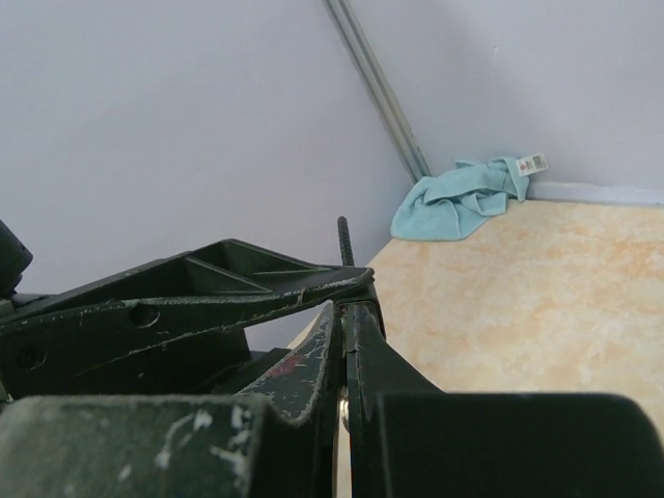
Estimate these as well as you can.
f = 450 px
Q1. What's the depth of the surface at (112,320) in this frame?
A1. 0.149 m

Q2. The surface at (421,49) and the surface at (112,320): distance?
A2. 0.749 m

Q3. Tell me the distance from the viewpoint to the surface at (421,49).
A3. 0.762 m

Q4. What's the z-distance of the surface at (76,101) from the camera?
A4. 0.614 m

